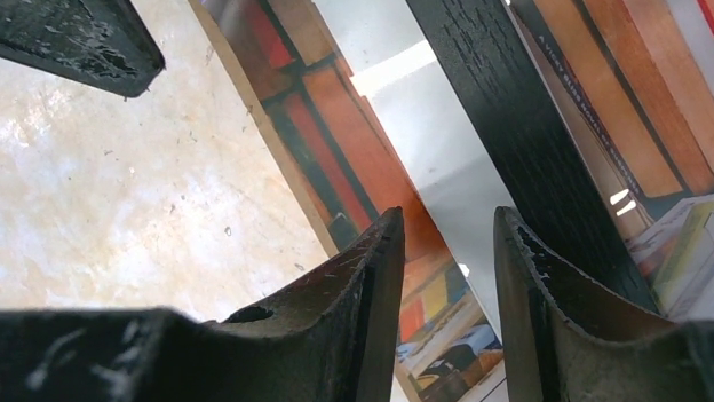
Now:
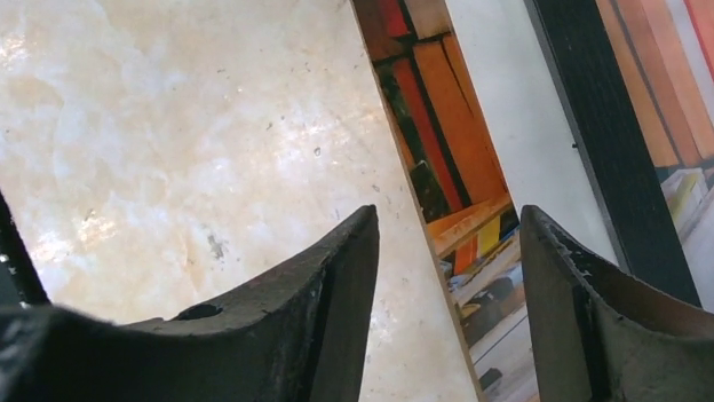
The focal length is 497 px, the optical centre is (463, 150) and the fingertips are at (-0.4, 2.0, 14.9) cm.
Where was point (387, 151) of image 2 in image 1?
[301, 224]
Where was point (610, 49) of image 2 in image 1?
[553, 40]
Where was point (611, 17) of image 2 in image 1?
out of view
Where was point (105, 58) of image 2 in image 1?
out of view
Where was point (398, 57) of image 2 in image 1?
[288, 92]
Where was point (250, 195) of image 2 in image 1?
[173, 283]
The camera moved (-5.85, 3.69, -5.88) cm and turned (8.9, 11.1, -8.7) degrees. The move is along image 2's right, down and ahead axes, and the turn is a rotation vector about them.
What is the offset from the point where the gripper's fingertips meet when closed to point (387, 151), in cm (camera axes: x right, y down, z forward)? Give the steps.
Match in image 1: (301, 224)
Lens distortion: small
With the camera's turn undone = (301, 224) rotated by (-8.9, -11.1, 8.7) degrees = (161, 279)
Parallax in x = 161 - 387 = -226 px
Pixels from centre = 161 - 463 = -302 px
Depth = (focal length × move right - pixels from centre × move ahead) / parallax = (497 × (-5.85) - (-302) × (-5.88)) / (-226) = (-2907.45 - 1775.76) / (-226) = -4683.21 / (-226) = 20.7 cm
Right of the camera = (x - centre x) × depth / focal length = (387 - 463) × 20.7 / 497 = -3.2 cm
Down from the camera = (y - centre y) × depth / focal length = (151 - 150) × 20.7 / 497 = 0.0 cm
Offset = (right, down, depth) - fingertips = (-3.2, 0.0, 20.7) - (-0.4, 2.0, 14.9) = (-2.8, -2.0, 5.8) cm
Would the fingertips close on that exact spot? no
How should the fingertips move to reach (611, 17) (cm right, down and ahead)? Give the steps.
Match in image 1: out of view, so can't triangulate
Estimated depth ≈ 20.3 cm
Right of the camera = (x - centre x) × depth / focal length = (611 - 463) × 20.3 / 497 = 6.0 cm
Down from the camera = (y - centre y) × depth / focal length = (17 - 150) × 20.3 / 497 = -5.4 cm
Offset = (right, down, depth) - fingertips = (6.0, -5.4, 20.3) - (-0.4, 2.0, 14.9) = (6.4, -7.4, 5.4) cm
Would the fingertips close on that exact spot? no
